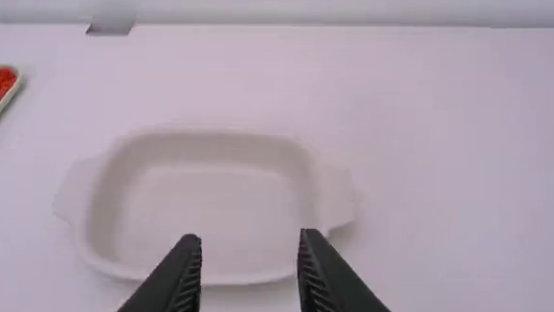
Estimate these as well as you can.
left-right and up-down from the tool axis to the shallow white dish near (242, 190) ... left 0.008 metres, down 0.143 metres
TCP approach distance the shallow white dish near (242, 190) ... 0.213 metres
